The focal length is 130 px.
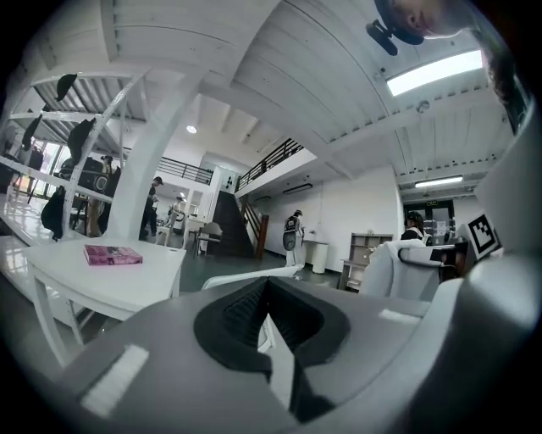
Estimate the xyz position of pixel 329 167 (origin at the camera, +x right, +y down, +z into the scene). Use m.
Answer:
(1.502, -1.125, 2.842)

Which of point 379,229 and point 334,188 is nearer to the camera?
point 379,229

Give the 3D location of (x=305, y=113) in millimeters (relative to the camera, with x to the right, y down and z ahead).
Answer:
(580, -1541, 1620)

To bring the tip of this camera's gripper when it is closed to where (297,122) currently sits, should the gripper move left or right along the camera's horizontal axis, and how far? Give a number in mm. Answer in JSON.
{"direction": "right", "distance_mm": 476}

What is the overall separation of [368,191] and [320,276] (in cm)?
217.5

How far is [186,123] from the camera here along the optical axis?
473.1 cm

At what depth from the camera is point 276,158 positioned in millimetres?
4068

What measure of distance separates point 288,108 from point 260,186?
2.86m

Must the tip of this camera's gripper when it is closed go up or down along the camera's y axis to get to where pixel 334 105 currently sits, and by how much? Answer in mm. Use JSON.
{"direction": "up", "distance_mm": 1582}

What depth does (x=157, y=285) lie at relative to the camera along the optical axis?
31.3 cm

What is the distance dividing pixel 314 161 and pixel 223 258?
299.5cm

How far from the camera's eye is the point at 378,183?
2242 mm

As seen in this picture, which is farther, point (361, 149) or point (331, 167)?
point (331, 167)

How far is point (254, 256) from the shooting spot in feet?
12.10

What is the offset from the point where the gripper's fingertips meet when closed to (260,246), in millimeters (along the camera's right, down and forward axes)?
(-210, 877, 3425)

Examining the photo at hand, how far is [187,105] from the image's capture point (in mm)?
1048

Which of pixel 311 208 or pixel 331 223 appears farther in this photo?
pixel 311 208

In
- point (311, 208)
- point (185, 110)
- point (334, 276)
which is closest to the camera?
point (185, 110)

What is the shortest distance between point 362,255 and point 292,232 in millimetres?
1585

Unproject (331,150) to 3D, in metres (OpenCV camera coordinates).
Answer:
(1.211, -1.193, 2.124)

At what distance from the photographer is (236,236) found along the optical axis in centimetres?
392.2

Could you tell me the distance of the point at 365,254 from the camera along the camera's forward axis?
7.149 feet

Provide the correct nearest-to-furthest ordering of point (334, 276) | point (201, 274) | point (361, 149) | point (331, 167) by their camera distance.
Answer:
point (201, 274) < point (361, 149) < point (334, 276) < point (331, 167)

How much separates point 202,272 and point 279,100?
112.09 inches

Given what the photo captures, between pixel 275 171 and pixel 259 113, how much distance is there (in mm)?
2061

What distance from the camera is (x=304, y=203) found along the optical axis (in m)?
4.05

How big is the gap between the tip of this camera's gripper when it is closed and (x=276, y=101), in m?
2.20
